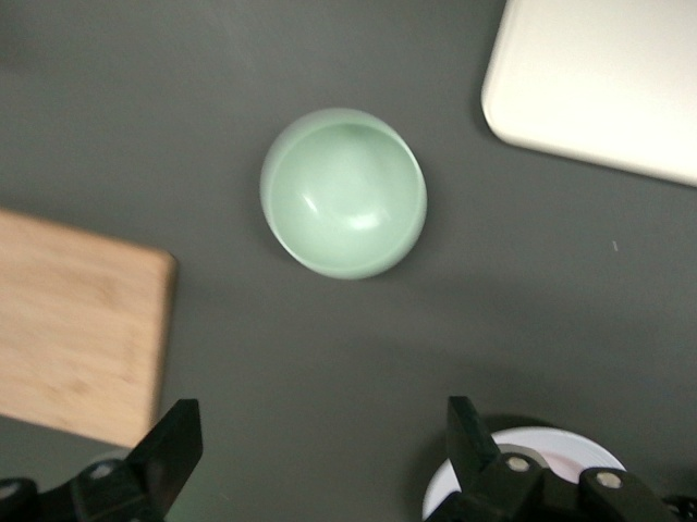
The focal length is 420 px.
As far as I can tell, pixel (646, 141) is 14.4 in from the camera.
Between pixel (199, 399) and pixel (440, 420), the distance is 10.6 in.
As for pixel (199, 399) and pixel (559, 506), the farther away is pixel (199, 399).
In the real scene, pixel (413, 372) and pixel (389, 492) are separated by 6.2 in, point to point.
Pixel (526, 125) lies at a distance from pixel (559, 506) of about 13.5 in.
As far as I can tell, pixel (413, 372) is 17.6 in from the camera.
